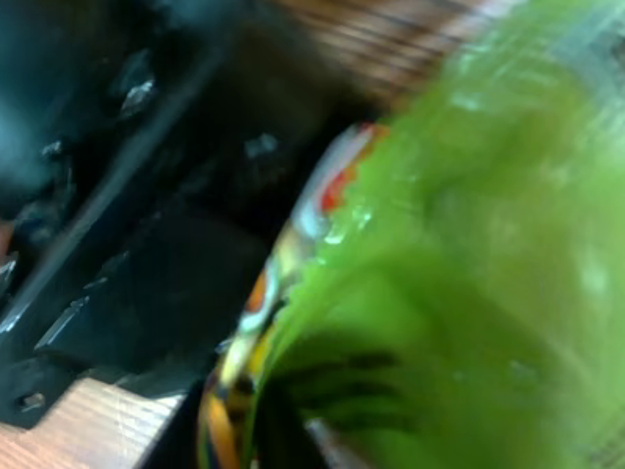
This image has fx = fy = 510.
Depth to the spot at pixel <18, 336>, please. Answer in a sentence.
The z-distance from the camera to the spot at pixel <18, 336> is 6.6cm.

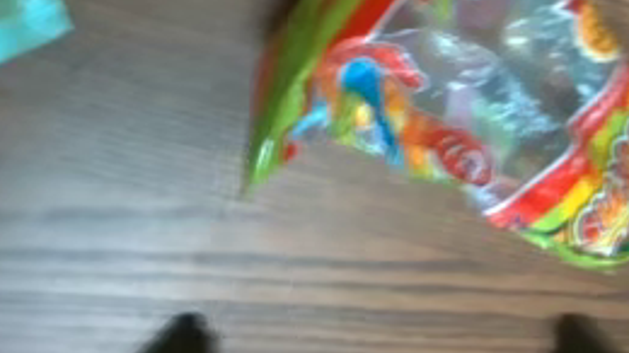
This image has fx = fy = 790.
Depth to the spot at pixel <105, 25>, please. Answer in a sentence.
The z-distance from the camera to the spot at pixel <105, 25> is 25.5cm.

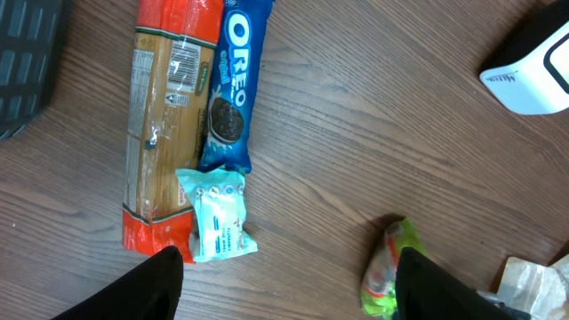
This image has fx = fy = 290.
Depth to the spot at pixel <485, 208>, please. Answer in a sentence.
The z-distance from the camera to the spot at pixel <485, 208> is 42.1cm.

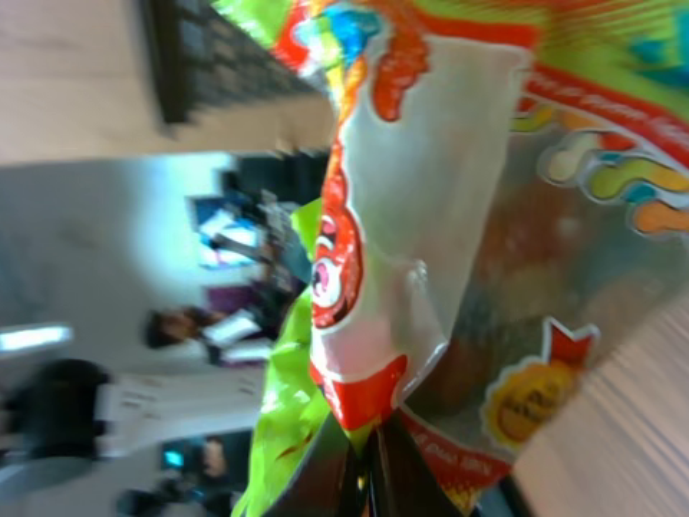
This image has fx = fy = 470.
Depth to the spot at pixel <461, 276>, please. Answer in a sentence.
The z-distance from the camera to the spot at pixel <461, 276> is 9.6cm.

